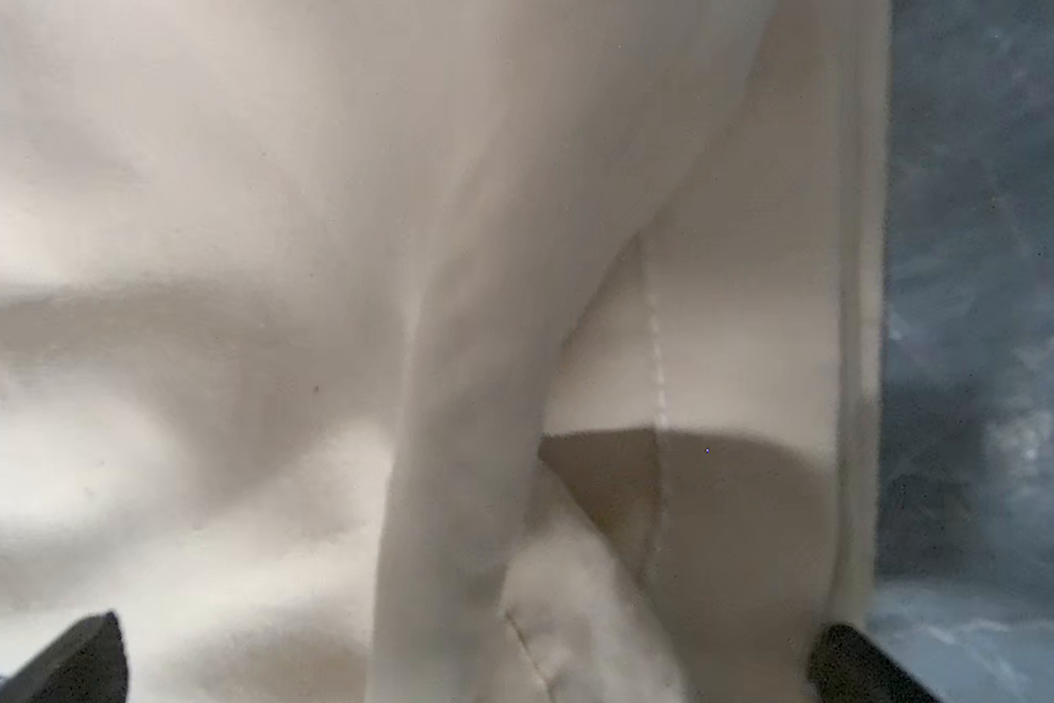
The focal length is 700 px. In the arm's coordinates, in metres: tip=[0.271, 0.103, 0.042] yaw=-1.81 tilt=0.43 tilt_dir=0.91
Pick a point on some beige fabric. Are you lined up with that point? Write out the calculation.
Beige fabric: at (165, 36)
Spot straight below the gripper: (506, 566)
Offset right in the image ≈ -0.053 m
Offset up in the image ≈ 0.075 m
Image right, in the arm's axes = (cos(yaw), sin(yaw)) = (cos(-1.81), sin(-1.81)) = (-0.237, -0.972)
Image up, in the arm's axes = (-sin(yaw), cos(yaw)) = (0.972, -0.237)
Move = offset right × image right + offset up × image up = -0.053 × (-0.237, -0.972) + 0.075 × (0.972, -0.237) = (0.085, 0.034) m
Target = tip + move = (0.271, 0.103) + (0.085, 0.034) = (0.356, 0.137) m
Length of the move = √(0.085² + 0.034²) = 0.092 m
Lined up (within 0.02 m)? 0.092 ≥ 0.02, so no
